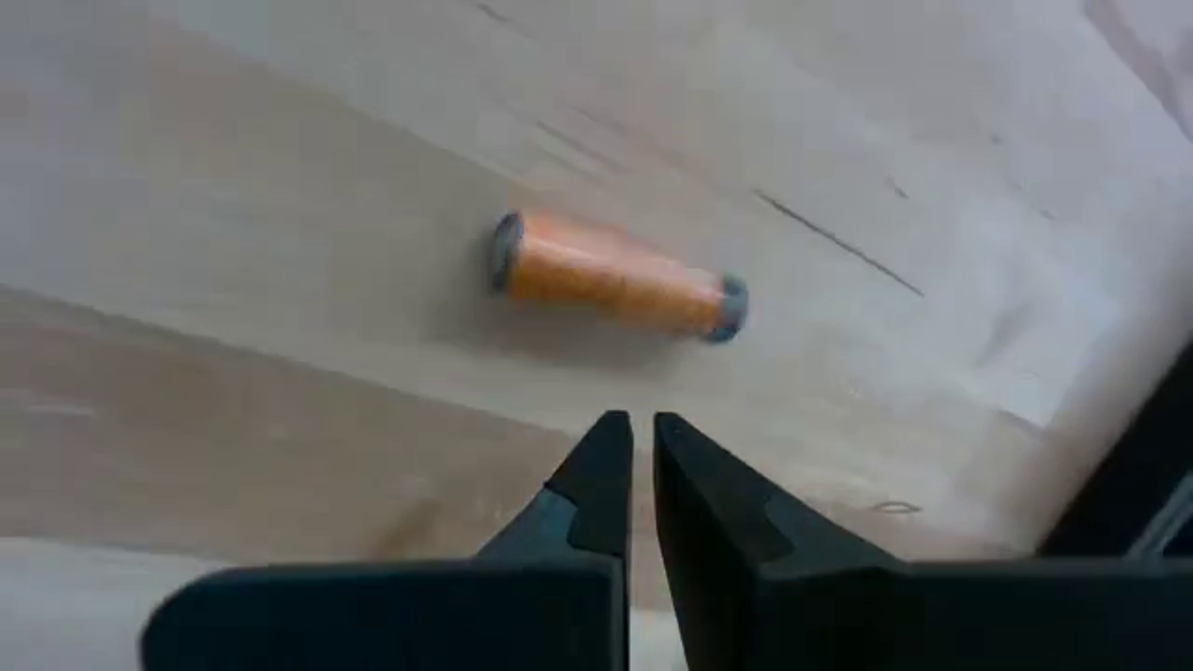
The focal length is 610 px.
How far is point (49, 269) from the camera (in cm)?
9.1
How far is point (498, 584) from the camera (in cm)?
3.5
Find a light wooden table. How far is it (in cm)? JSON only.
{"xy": [222, 205], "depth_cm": 9.6}
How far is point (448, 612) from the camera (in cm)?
3.6
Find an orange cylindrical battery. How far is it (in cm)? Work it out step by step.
Position in the image: (616, 274)
Edges: (608, 316), (625, 238)
Span in pixels = √((625 - 608)² + (316 - 238)²) = 80 px
Real span ≈ 1.6 cm
Depth = focal length · real span / span in pixels = 610 · 1.6 / 80 = 12.2 cm
